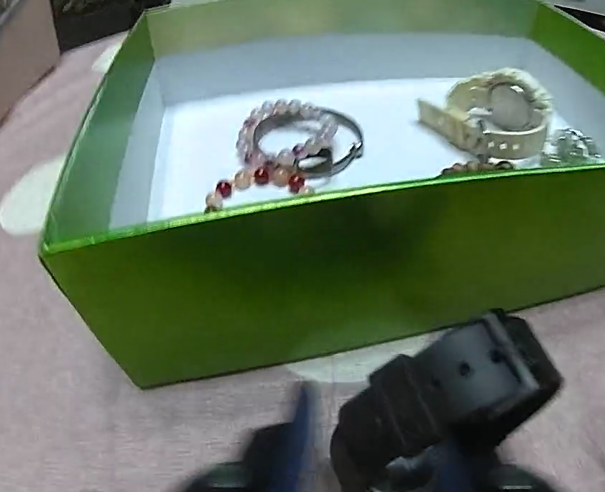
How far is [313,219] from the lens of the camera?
0.104m

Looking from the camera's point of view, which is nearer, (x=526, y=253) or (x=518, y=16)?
(x=526, y=253)

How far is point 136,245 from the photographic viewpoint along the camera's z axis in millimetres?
100

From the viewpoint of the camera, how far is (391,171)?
224 millimetres

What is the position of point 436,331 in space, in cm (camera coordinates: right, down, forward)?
(5.0, 3.2, 15.8)

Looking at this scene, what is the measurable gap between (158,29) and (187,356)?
0.205 m

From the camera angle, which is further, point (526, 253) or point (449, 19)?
point (449, 19)

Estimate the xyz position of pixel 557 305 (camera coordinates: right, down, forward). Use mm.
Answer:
(106, 24, 162)

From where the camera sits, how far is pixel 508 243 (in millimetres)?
125

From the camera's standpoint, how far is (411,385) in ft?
0.286

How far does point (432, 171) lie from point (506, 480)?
0.583ft

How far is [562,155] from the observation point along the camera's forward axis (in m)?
0.227

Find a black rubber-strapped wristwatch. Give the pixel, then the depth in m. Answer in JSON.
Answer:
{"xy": [440, 401], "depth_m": 0.083}

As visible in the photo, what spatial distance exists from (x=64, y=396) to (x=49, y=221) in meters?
0.082

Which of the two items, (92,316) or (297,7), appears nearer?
(92,316)

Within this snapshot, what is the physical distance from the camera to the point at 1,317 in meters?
0.175

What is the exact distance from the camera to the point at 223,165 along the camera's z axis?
23.4 centimetres

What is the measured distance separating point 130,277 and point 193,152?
0.496 ft

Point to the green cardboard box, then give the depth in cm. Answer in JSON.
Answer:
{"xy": [368, 285], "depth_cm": 12.7}
